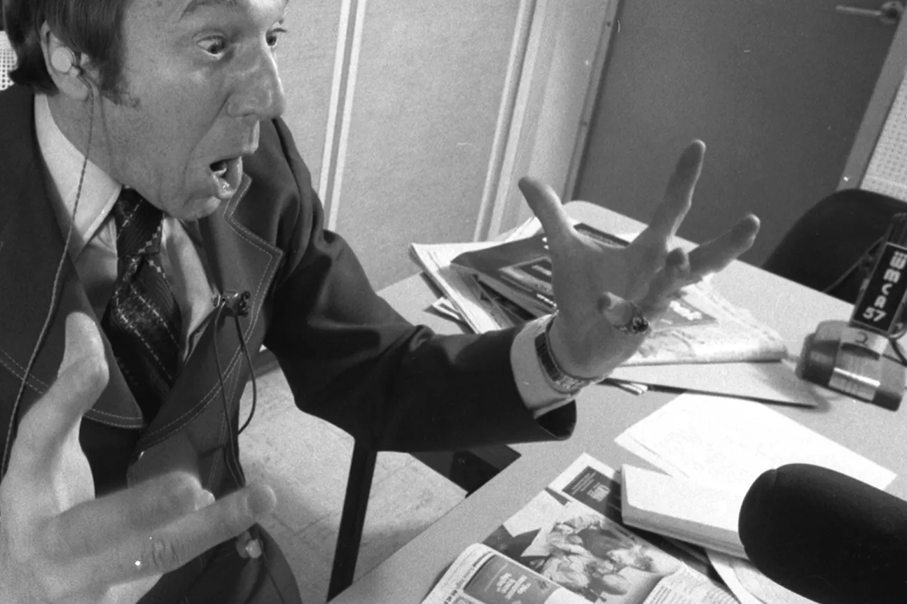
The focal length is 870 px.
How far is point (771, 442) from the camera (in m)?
1.12
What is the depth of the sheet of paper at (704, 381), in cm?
126.1
